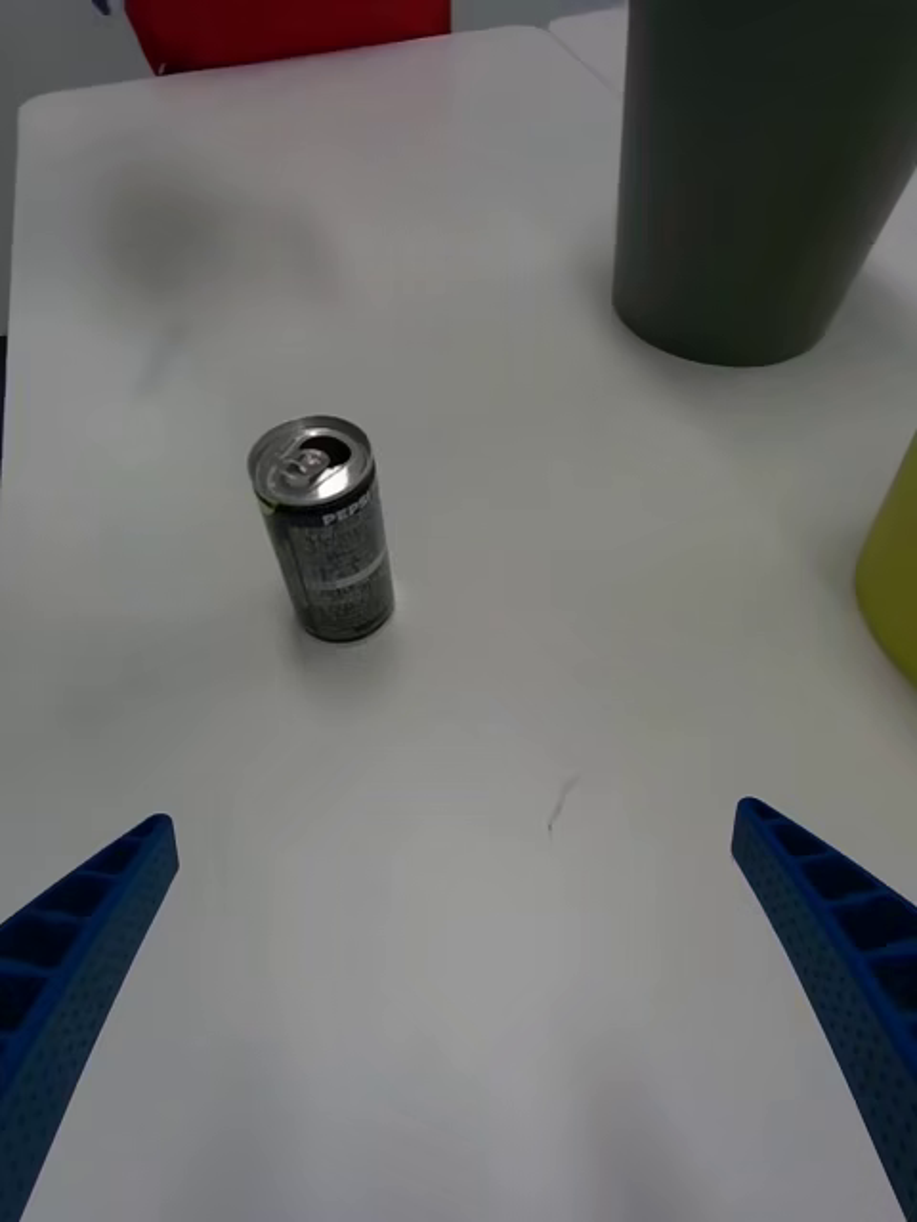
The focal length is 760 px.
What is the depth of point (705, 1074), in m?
0.268
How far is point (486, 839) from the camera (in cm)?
31.9
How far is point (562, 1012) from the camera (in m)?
0.280
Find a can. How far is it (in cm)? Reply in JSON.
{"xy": [316, 493], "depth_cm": 29.9}
